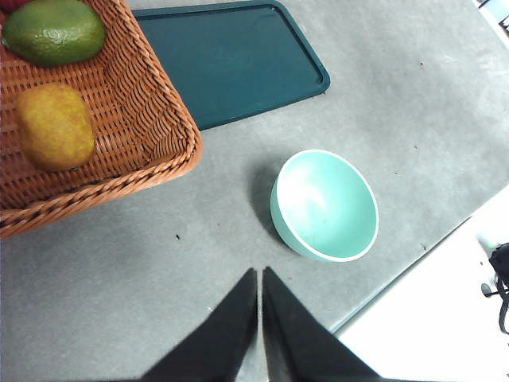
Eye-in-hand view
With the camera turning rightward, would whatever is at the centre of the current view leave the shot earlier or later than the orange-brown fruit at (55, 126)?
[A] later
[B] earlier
[A]
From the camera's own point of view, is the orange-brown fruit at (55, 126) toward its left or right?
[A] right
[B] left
[B]
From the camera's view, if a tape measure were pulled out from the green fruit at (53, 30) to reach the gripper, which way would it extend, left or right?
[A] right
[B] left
[A]
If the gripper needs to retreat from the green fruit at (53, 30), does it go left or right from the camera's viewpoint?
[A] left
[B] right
[B]
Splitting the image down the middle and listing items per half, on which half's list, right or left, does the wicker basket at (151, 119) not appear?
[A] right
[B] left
[A]
